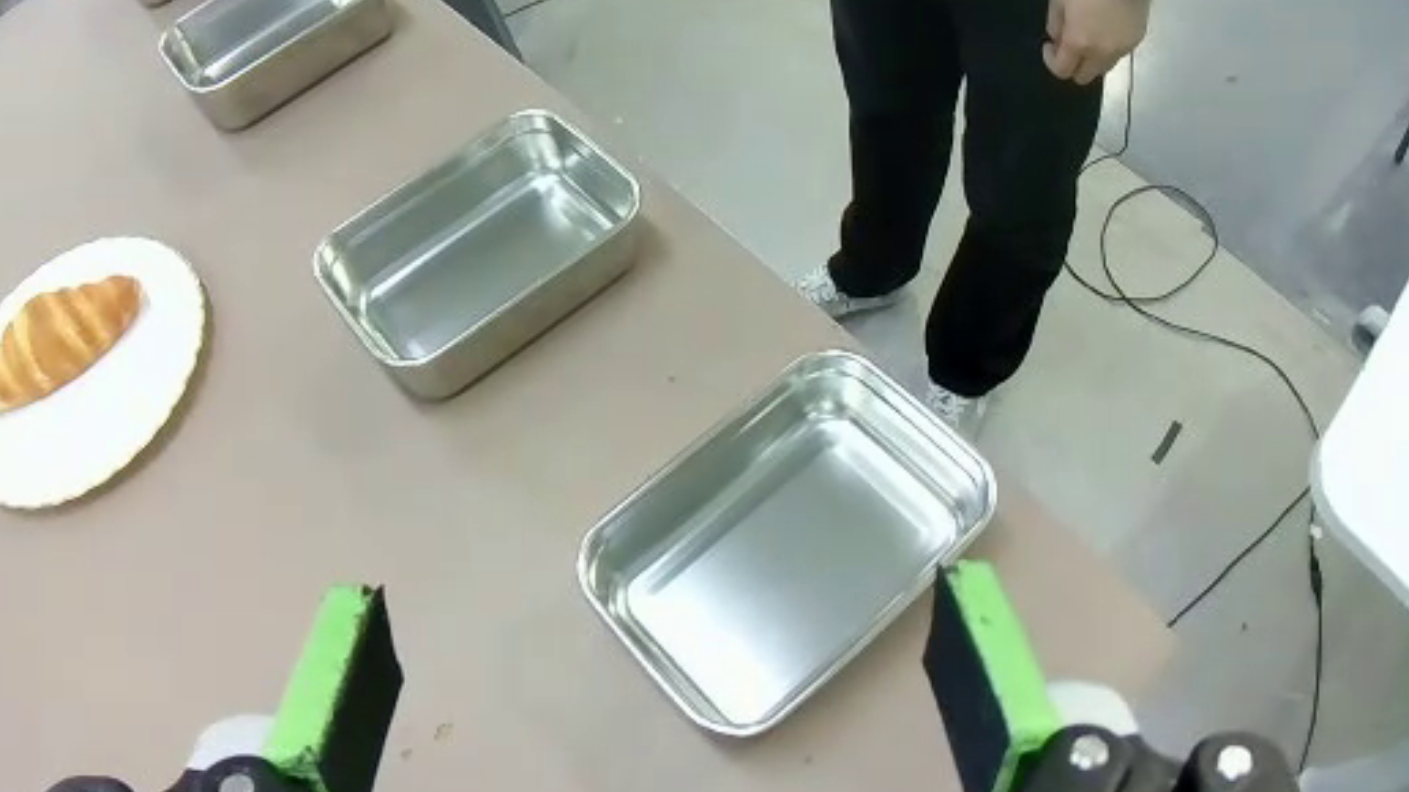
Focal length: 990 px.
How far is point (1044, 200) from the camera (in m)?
1.070
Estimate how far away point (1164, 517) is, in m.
1.332
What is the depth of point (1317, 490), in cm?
47.0
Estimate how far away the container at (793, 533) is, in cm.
49.7
